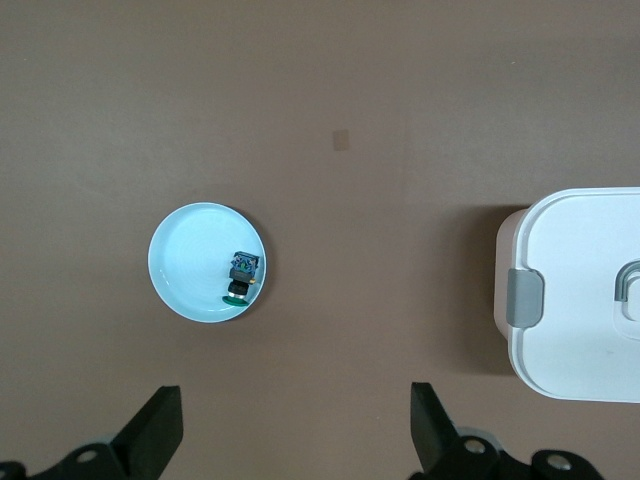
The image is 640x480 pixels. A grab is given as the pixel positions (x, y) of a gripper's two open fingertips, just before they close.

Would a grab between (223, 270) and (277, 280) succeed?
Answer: Yes

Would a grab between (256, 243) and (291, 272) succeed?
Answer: No

